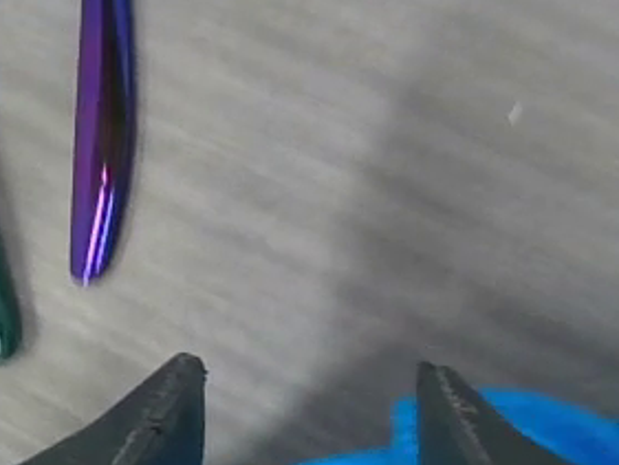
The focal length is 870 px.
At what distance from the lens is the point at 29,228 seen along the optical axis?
0.875ft

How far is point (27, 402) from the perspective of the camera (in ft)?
0.89

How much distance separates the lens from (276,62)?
245 millimetres

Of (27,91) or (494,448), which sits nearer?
(494,448)

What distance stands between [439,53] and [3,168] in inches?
5.37

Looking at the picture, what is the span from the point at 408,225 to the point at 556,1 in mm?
70

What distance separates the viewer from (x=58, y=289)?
0.27m

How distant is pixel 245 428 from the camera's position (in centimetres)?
25.3

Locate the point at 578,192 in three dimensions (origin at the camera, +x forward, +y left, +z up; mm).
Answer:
(227, -71, 10)

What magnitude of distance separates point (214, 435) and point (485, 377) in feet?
0.27

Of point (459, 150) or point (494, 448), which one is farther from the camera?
point (459, 150)

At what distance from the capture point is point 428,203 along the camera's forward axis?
237mm

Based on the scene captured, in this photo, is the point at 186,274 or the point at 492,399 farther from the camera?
the point at 186,274

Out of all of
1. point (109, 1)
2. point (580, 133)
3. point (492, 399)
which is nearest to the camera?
point (492, 399)

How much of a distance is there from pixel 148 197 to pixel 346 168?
60 millimetres

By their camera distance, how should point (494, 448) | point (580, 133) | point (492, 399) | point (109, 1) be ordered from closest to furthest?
point (494, 448) < point (492, 399) < point (580, 133) < point (109, 1)

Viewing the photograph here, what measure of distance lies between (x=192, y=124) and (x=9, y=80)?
6.1cm

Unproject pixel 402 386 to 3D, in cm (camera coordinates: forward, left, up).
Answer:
(24.1, -2.6, -4.4)

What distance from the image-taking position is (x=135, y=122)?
0.26m

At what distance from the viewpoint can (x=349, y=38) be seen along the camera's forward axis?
240 millimetres

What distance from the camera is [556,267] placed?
0.23 meters

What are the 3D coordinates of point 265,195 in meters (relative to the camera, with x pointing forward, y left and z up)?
(0.248, 0.012, 0.010)
